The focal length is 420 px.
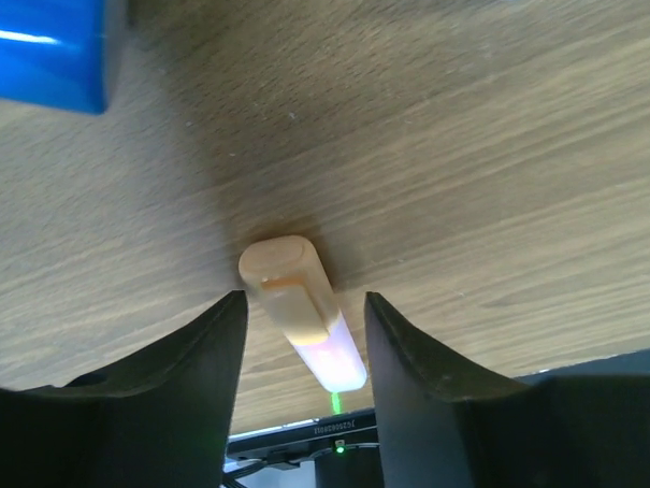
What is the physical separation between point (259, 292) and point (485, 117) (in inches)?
3.07

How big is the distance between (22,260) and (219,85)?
0.295 feet

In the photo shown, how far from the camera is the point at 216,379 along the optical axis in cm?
10.5

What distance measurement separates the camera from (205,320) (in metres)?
0.112

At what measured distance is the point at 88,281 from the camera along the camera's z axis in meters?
0.139

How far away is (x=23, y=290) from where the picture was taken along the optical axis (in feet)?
0.460

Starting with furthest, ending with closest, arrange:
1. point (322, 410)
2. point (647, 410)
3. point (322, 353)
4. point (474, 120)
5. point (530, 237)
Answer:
point (322, 410) > point (322, 353) > point (530, 237) > point (474, 120) > point (647, 410)

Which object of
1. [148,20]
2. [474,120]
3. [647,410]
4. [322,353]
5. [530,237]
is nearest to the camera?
[647,410]

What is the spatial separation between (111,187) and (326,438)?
0.866 ft

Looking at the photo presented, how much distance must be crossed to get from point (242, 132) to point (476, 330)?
0.493ft

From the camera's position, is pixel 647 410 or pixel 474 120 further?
pixel 474 120

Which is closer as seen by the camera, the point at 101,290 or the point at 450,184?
the point at 450,184

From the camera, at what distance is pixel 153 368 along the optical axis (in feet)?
0.264

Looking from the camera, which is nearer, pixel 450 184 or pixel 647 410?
pixel 647 410

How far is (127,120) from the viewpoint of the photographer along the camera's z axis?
0.092m

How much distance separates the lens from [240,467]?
350 mm

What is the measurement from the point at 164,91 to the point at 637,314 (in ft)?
0.735

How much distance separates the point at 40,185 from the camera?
104 mm

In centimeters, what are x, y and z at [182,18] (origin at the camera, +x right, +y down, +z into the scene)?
(-2.6, -4.1, 7.6)

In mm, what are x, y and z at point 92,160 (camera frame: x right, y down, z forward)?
(-55, -20, 99)

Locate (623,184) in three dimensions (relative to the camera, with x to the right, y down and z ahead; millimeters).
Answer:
(88, -18, 123)

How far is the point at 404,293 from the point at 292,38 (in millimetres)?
109

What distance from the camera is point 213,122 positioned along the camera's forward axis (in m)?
0.094
